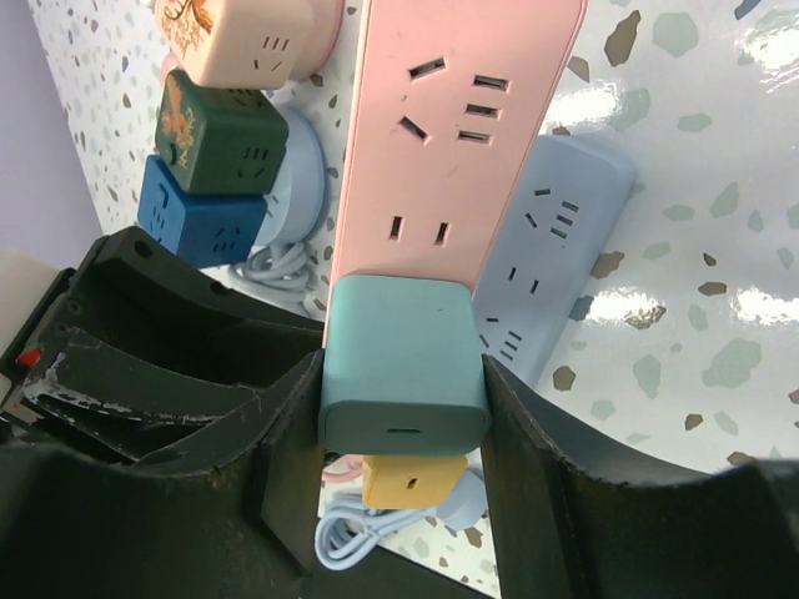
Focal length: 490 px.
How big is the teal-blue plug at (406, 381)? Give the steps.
True span ≈ 4.7 cm
Endpoints: (403, 455), (411, 280)
Apparent span = √((411 - 403)² + (455 - 280)²) = 175 px
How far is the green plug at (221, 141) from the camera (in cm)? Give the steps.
True span ≈ 7.7 cm
Endpoints: (157, 124), (283, 158)
Apparent span = √((283 - 157)² + (158 - 124)²) = 131 px
Depth = focal length × true span / apparent span = 490 × 7.7 / 131 = 28.8 cm
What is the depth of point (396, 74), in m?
0.10
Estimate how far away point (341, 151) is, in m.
0.33
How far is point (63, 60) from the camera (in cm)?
60.8
